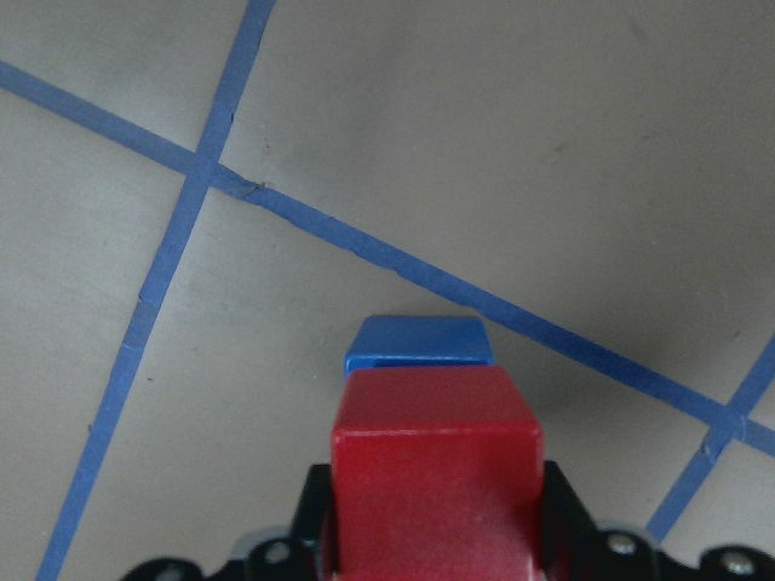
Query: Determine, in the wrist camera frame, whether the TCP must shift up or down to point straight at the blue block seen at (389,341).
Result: Up.
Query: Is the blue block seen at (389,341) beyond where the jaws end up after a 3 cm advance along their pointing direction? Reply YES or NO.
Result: YES.
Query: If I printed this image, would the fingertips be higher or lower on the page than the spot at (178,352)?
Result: Lower.
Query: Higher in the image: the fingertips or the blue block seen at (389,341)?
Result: The blue block seen at (389,341).
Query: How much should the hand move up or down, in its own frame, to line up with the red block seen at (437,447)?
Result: 2.3 cm up.
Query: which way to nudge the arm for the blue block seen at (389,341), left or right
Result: Left.
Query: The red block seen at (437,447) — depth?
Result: 13.5 cm.
